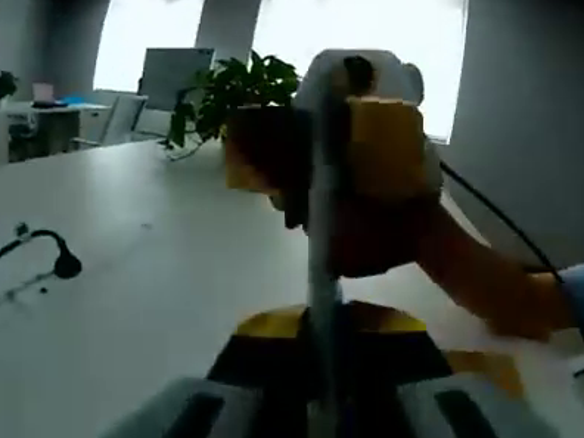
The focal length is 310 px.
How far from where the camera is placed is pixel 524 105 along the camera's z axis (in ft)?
5.873

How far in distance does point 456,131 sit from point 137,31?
352.8 centimetres

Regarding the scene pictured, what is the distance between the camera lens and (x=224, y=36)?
2.467 meters

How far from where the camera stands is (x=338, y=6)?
2127 mm

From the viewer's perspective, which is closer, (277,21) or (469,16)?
(469,16)

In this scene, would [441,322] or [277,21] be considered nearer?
[441,322]

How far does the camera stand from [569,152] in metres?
1.697

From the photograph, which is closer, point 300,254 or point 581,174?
point 300,254

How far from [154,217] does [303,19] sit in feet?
8.062

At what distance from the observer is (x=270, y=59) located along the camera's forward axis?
2.749ft

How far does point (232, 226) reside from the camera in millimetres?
527

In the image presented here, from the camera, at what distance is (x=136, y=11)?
9.038ft

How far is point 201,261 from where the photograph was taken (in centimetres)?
40.2

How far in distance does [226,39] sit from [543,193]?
309.7 cm

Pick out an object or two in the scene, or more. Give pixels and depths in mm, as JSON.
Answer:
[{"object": "white tabletop", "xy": [108, 313], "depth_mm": 265}]

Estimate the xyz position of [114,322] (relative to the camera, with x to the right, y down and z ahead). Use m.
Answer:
(-0.173, 0.106, 0.256)

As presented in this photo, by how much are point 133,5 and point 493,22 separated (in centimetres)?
387.5

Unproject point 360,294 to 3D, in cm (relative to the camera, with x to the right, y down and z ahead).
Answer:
(8.5, 9.7, 38.2)
